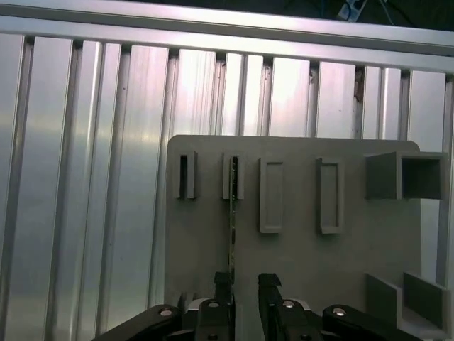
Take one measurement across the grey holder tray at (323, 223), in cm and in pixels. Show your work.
Real size ≈ 20.6 cm
Edge pixels: (166, 237), (420, 240)
Size in pixels = sqrt((420 - 166)^2 + (240 - 237)^2) = 254 px
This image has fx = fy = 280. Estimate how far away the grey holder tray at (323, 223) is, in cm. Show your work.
Depth = focal length * real size / size in pixels = 280 * 20.6 / 254 = 22.7 cm
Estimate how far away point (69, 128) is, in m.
0.232
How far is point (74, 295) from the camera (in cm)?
22.4
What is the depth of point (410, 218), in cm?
22.8
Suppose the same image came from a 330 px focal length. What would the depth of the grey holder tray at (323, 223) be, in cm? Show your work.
Depth = focal length * real size / size in pixels = 330 * 20.6 / 254 = 26.8 cm
